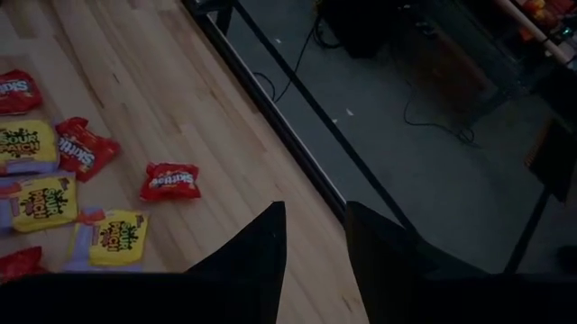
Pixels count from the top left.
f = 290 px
Operator: Suppose the gripper picks items starting from the bottom of the frame and working up. Which of the yellow Sour Patch packet located at (119, 232) or the red candy packet located at (171, 181) does it pick first?
(A) the yellow Sour Patch packet
(B) the red candy packet
Robot: (A)
Operator: Holding the gripper still, which way must the red candy packet located at (171, 181) be shifted, right or left as the camera sees it, to end up at the gripper?
(A) left
(B) right
Robot: (B)
Operator: In the camera's view, which way, right or left, should the yellow Sour Patch packet located at (119, 232) be pushed to move it toward the gripper?
(A) right
(B) left
Robot: (A)
